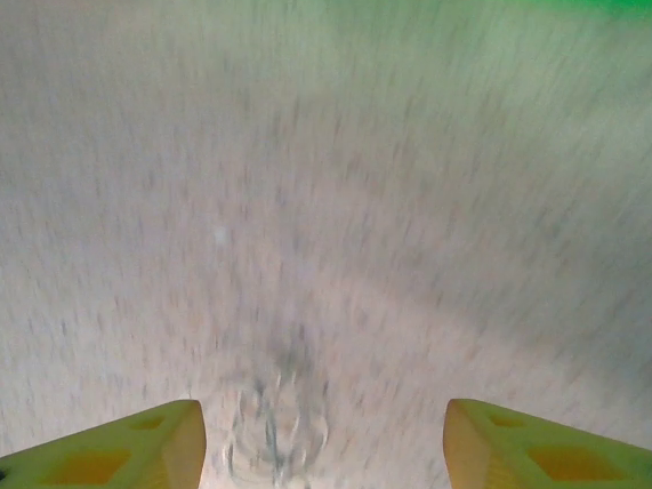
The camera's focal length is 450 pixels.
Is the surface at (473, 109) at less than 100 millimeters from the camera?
no
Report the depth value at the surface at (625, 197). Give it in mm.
193 millimeters.
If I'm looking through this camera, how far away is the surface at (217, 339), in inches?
Around 9 inches.
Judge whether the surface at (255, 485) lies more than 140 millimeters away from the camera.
yes
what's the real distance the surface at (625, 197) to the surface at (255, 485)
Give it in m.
I get 0.21 meters.
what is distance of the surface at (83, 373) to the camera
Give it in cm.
That's 25 centimeters.
